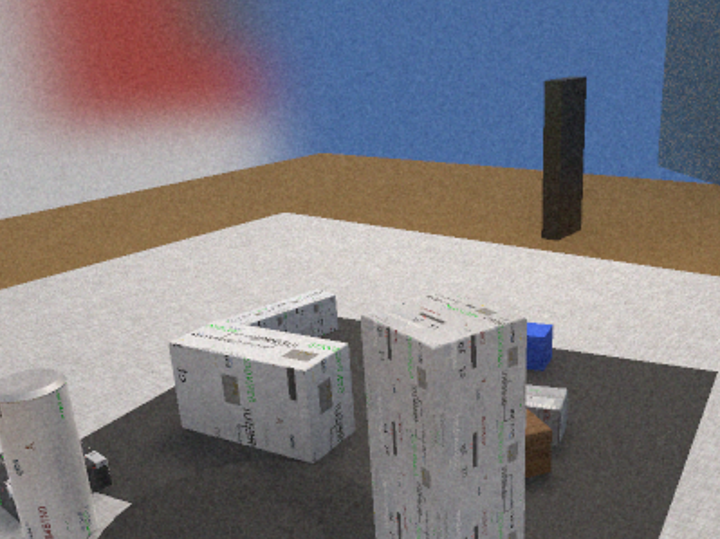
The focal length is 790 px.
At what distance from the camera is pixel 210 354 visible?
72.8 centimetres

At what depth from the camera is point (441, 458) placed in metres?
0.436

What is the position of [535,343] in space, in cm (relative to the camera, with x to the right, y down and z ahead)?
(19.2, 8.1, 84.7)

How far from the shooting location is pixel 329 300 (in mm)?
996

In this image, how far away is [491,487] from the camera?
1.526 feet

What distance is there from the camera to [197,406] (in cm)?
75.9

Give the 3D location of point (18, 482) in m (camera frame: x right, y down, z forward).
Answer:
(-0.249, 0.156, 0.580)

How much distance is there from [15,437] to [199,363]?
20.0cm

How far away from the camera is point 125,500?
661 mm

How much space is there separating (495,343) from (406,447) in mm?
83

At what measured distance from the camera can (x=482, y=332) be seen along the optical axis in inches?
17.06

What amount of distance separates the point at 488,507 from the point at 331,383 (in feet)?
0.864

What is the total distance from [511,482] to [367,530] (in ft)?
0.472

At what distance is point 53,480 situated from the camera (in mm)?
581
